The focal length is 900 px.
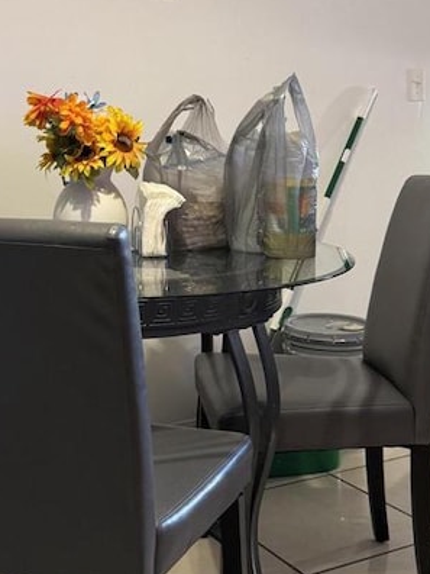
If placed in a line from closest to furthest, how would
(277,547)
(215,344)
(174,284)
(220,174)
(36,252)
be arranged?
1. (36,252)
2. (174,284)
3. (220,174)
4. (277,547)
5. (215,344)

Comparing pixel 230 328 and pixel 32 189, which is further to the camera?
pixel 32 189

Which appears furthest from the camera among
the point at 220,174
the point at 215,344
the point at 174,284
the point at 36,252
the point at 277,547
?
the point at 215,344

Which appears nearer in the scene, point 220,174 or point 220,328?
point 220,328

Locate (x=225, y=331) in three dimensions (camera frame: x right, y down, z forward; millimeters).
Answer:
(18, 82, 1746)

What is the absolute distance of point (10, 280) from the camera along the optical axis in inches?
49.2

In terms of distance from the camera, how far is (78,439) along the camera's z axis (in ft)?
4.33

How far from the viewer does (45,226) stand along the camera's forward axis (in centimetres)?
121

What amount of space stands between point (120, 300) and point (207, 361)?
3.59ft

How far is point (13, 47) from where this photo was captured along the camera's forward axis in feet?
8.50

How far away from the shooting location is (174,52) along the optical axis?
2894 millimetres

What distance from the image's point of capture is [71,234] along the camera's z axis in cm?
120

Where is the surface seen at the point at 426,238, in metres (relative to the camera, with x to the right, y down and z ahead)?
(0.48, -0.12, 2.13)

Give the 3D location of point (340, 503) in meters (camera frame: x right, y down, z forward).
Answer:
(0.36, 0.61, 2.72)

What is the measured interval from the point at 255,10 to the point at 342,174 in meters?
0.70

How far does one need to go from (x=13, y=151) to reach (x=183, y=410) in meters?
1.07

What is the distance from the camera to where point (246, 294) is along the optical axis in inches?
67.5

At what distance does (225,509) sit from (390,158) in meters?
2.10

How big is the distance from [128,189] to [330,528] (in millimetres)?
1151

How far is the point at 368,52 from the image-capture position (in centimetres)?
334

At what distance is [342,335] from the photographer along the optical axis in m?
2.84

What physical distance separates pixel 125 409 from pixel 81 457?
0.35 feet

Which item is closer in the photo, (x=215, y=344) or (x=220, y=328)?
(x=220, y=328)
